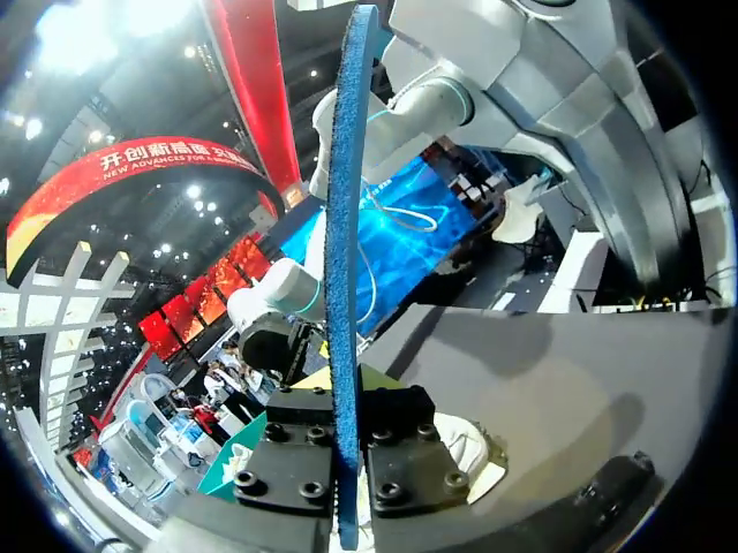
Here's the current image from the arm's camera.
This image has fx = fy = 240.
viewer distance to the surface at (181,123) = 2.927 meters.
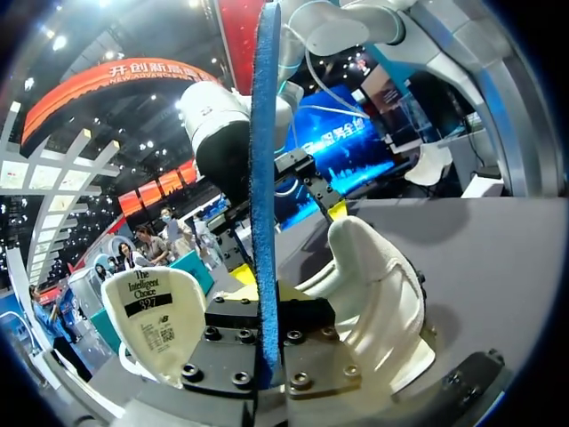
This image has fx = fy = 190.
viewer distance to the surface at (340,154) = 2.296 meters.
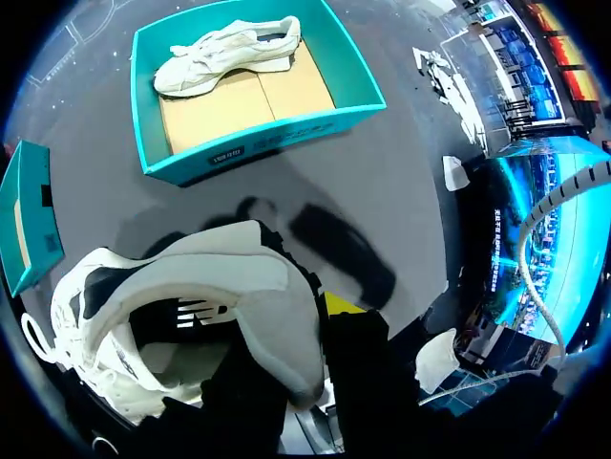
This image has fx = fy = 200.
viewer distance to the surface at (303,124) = 0.259 meters.
